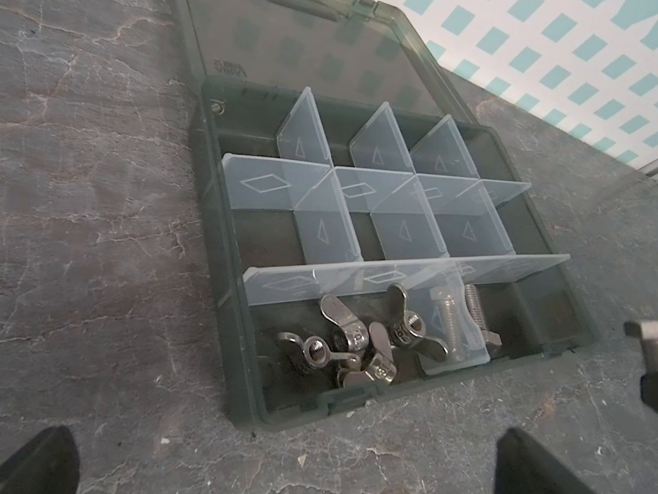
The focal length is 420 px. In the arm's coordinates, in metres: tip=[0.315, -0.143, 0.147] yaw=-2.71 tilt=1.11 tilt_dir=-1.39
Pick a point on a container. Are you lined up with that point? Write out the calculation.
Container: at (357, 188)
Where the gripper would land if lowered straight down: (145, 488)
Gap right in the picture ~ 0.107 m
Gap up in the picture ~ 0.164 m
Picture right, in the arm's axes = (cos(yaw), sin(yaw)) = (cos(-2.71), sin(-2.71)) = (-0.908, -0.418)
Picture up, in the arm's axes = (-sin(yaw), cos(yaw)) = (0.418, -0.908)
Move = gap right * picture right + gap up * picture up = 0.107 * (-0.908, -0.418) + 0.164 * (0.418, -0.908) = (-0.029, -0.194) m
New position = tip + move = (0.315, -0.143) + (-0.029, -0.194) = (0.286, -0.337) m
Length of the move = sqrt((-0.029)**2 + (-0.194)**2) = 0.196 m
Lined up (within 0.02 m)? 0.196 >= 0.02, so no
